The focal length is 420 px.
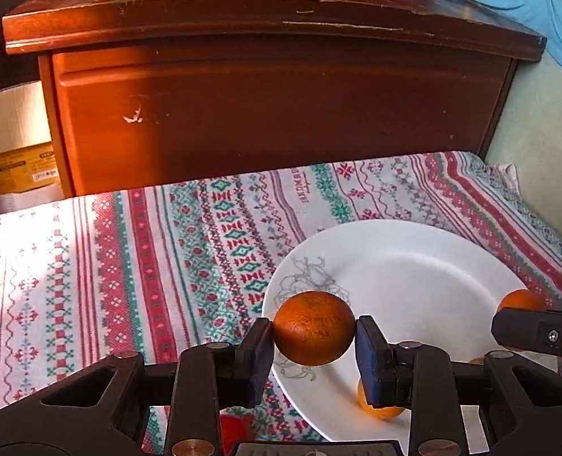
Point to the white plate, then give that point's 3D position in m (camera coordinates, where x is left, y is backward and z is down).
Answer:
(406, 264), at (-0.095, -0.310, 0.028)

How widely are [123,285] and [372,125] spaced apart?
10.17 inches

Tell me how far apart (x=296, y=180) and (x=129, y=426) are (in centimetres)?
30.4

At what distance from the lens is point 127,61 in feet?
0.919

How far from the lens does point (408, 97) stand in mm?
369

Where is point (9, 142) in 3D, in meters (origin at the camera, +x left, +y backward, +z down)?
(0.307, -0.395, -0.095)

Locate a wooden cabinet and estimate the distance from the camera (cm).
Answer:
(260, 107), 33.8 cm

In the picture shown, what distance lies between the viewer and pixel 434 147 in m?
0.422

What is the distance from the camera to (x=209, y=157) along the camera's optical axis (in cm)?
35.5

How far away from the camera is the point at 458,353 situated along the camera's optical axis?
250mm

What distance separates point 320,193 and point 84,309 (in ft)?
0.711

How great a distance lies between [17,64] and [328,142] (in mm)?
542

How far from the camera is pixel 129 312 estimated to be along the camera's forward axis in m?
0.260

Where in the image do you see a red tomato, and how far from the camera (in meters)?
(235, 428), 0.197 meters

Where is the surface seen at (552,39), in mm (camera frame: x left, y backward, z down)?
(-277, -337, -198)

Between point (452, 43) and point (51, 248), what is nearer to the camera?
point (51, 248)

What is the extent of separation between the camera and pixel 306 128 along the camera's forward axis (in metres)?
0.364

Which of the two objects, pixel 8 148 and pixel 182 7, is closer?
pixel 182 7

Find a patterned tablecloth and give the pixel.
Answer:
(91, 264)

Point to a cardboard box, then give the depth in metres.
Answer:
(7, 141), 0.394 metres

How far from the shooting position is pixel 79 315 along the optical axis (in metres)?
0.253

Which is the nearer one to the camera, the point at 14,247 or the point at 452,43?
the point at 14,247
